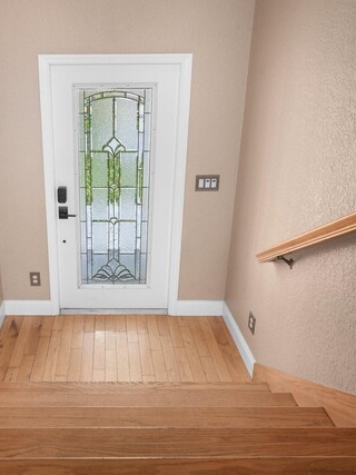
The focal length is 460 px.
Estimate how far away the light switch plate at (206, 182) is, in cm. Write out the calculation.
Endpoints: (195, 183), (219, 183)
Real size ≈ 18.1 cm
Size in pixels = 219 - 195 = 24 px
Depth = focal length * real size / size in pixels = 460 * 18.1 / 24 = 346.9 cm
